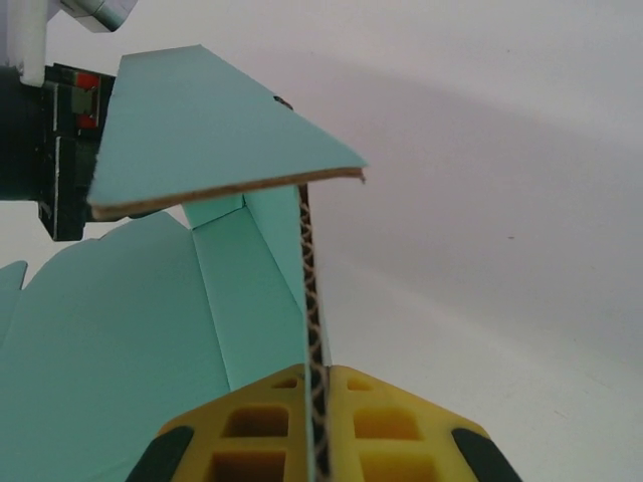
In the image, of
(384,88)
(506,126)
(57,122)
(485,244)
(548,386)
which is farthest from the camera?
(384,88)

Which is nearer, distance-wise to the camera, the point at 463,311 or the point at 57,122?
the point at 57,122

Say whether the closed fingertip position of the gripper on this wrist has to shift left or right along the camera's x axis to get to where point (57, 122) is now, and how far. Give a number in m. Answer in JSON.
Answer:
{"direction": "left", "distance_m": 0.115}

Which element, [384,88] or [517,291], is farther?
[384,88]

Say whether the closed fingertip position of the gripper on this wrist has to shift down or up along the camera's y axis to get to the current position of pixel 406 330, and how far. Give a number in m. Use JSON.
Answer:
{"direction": "down", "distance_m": 0.032}

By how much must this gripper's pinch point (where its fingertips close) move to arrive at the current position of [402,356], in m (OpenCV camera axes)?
(0.056, 0.050, 0.192)

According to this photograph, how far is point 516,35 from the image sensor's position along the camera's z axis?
376mm

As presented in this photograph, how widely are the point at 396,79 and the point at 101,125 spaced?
0.293 meters

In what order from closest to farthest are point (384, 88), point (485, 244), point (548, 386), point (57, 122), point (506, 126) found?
1. point (57, 122)
2. point (548, 386)
3. point (485, 244)
4. point (506, 126)
5. point (384, 88)

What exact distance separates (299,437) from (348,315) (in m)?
0.246

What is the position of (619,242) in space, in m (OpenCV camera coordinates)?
(0.217, 0.002, 0.285)

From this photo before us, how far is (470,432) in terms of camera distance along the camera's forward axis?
0.063 metres

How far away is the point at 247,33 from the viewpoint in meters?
0.458

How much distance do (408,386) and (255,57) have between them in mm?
375

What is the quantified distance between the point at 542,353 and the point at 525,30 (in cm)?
30.5

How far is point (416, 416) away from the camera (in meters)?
0.069

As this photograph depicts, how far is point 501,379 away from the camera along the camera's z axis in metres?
0.267

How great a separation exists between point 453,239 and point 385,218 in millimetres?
58

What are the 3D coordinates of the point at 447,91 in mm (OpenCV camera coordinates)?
(116, -140, 368)

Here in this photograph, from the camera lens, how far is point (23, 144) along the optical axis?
168 mm

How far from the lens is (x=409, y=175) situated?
1.123ft

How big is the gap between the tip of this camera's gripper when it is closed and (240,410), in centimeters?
2.8

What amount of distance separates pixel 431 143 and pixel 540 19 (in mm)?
173

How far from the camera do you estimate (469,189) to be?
1.068 feet

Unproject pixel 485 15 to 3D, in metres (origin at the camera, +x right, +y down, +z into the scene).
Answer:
(0.164, -0.228, 0.394)

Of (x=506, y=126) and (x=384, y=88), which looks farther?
(x=384, y=88)

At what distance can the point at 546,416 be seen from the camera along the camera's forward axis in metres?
0.253
